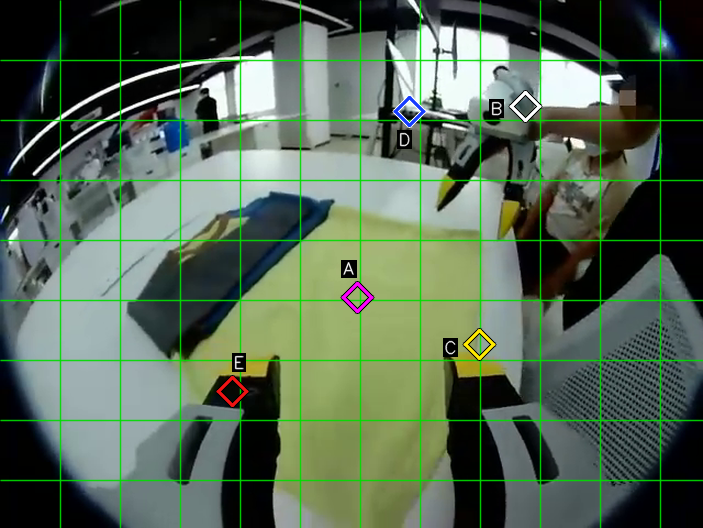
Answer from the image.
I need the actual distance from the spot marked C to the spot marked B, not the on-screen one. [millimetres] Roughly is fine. 267
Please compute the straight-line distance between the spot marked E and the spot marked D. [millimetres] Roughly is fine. 765
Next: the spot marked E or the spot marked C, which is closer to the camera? spot marked E
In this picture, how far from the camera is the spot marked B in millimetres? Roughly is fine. 173
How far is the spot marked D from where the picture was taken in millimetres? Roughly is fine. 609
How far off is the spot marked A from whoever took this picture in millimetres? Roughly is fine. 238
